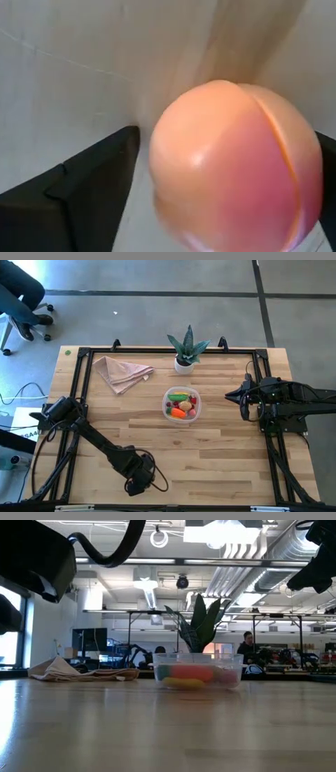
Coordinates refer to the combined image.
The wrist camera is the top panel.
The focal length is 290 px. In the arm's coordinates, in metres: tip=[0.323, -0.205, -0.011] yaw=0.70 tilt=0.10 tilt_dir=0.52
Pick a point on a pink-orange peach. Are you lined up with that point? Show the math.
Pink-orange peach: pixel (237, 166)
Going straight down, the gripper lands at: (221, 142)
Offset right in the image ≈ -0.003 m
Offset up in the image ≈ 0.014 m (measured in the arm's xy plane; from this camera angle, the point appears below the landing spot)
Image right, in the arm's axes = (cos(yaw), sin(yaw)) = (cos(0.70), sin(0.70)) = (0.765, 0.644)
Image up, in the arm's axes = (-sin(yaw), cos(yaw)) = (-0.644, 0.765)
Move = offset right · image right + offset up · image up = -0.003 · (0.765, 0.644) + 0.014 · (-0.644, 0.765) = (-0.011, 0.009) m
Goal = tip + move = (0.323, -0.205) + (-0.011, 0.009) = (0.312, -0.196) m
Distance to move = √((-0.011)² + 0.009²) = 0.014 m
Lined up (within 0.02 m)? 0.014 < 0.02, so yes
